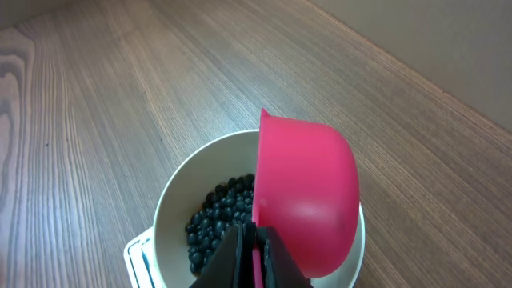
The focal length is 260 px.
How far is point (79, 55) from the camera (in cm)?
53.6
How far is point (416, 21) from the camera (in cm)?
35.6
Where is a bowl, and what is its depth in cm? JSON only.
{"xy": [225, 159], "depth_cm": 26.5}
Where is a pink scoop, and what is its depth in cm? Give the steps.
Location: (306, 188)
Edge pixels: (255, 190), (358, 200)
Size in pixels = √((358 - 255)² + (200 - 190)²) = 103 px
Actual size ≈ 4.8 cm
Depth = focal length × actual size / size in pixels = 260 × 4.8 / 103 = 12.1 cm
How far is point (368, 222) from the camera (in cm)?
29.0
